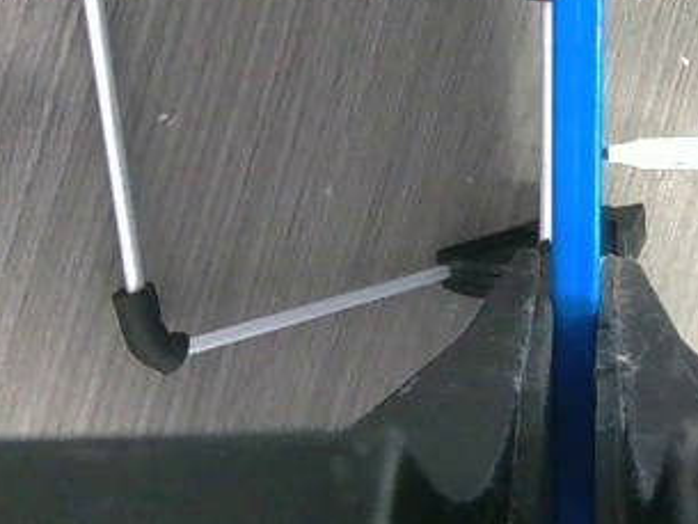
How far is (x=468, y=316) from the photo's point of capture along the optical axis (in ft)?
1.119

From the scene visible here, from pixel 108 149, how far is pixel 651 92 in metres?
0.187

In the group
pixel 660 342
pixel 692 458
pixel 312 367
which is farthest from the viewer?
pixel 312 367

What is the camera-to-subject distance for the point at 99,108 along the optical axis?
27.4 cm

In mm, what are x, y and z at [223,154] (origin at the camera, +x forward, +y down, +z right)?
(291, -31, -34)

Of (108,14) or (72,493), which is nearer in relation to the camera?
(72,493)

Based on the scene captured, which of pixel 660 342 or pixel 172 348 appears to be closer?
pixel 660 342

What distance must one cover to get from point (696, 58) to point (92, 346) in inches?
8.96

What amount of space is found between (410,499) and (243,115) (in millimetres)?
255

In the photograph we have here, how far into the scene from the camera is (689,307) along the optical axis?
0.386 m

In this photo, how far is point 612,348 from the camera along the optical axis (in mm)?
101

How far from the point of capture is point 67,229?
0.281 meters

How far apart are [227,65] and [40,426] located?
10.8 centimetres

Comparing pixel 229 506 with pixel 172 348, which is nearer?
pixel 229 506

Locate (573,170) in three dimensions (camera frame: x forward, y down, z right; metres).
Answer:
(0.108, -0.010, 0.025)

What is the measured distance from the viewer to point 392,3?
29.8 cm

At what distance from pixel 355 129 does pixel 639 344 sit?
21.1cm

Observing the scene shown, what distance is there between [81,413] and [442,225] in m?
0.117

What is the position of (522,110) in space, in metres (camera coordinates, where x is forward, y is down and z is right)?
(0.328, -0.050, 0.058)

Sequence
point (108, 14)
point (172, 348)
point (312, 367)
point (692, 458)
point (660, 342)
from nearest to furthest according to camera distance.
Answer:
1. point (692, 458)
2. point (660, 342)
3. point (108, 14)
4. point (172, 348)
5. point (312, 367)

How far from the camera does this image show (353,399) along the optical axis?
33.1cm

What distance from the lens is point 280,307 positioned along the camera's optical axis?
31.1 cm

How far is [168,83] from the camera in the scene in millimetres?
279
